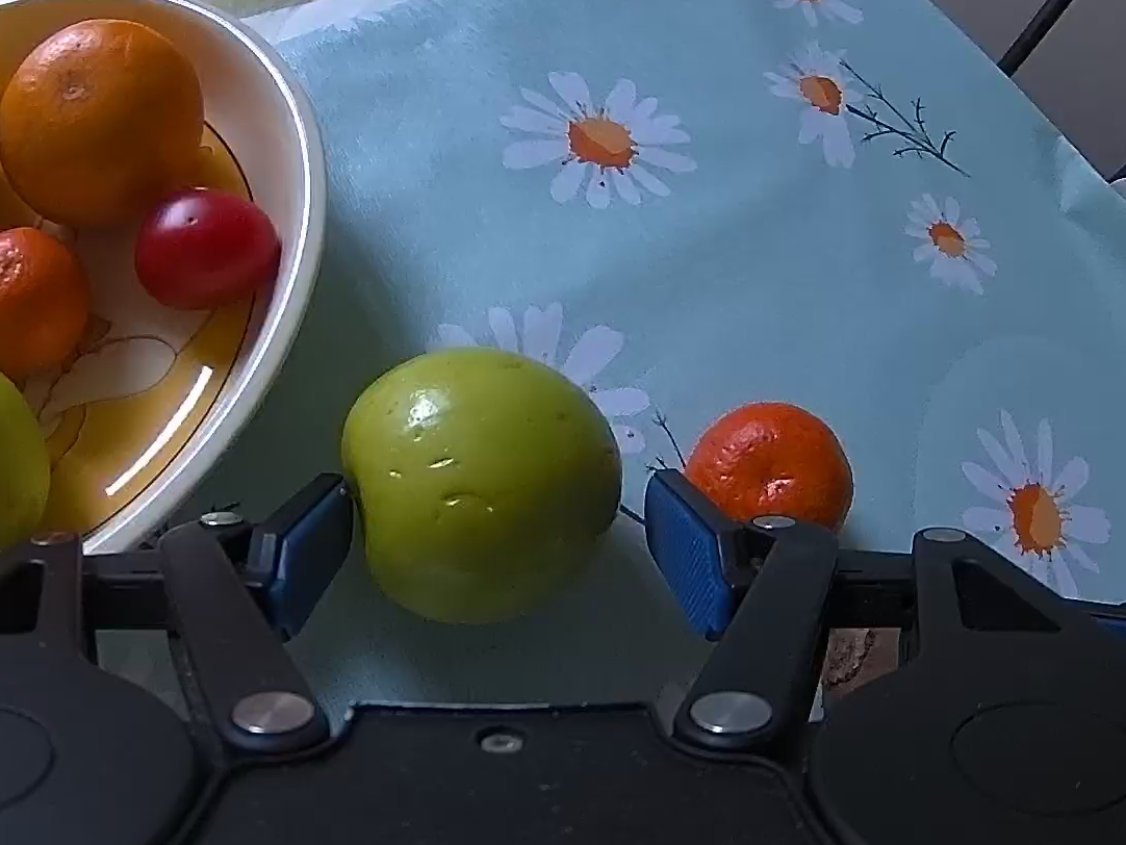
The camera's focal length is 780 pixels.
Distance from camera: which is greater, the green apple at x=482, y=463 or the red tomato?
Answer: The red tomato, I'd say.
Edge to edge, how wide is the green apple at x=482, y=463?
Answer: About 46 mm, judging by the image.
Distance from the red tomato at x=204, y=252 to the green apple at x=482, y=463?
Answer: 88 mm
